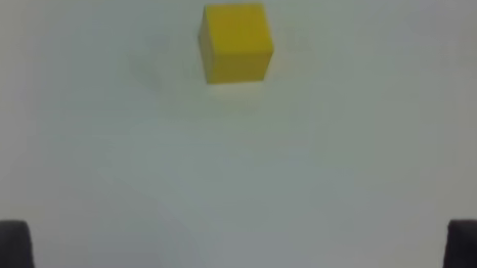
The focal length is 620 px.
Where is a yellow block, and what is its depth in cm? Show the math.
Pixel: (235, 42)
Endpoints: (233, 4), (238, 81)
Apparent size = √((238 - 233)² + (81 - 4)²) = 77 px
Real size ≈ 5.2 cm
Depth = focal length × real size / apparent size = 620 × 5.2 / 77 = 41.9 cm
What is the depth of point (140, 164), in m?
0.376
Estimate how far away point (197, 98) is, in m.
0.409
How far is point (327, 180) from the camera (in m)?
0.387
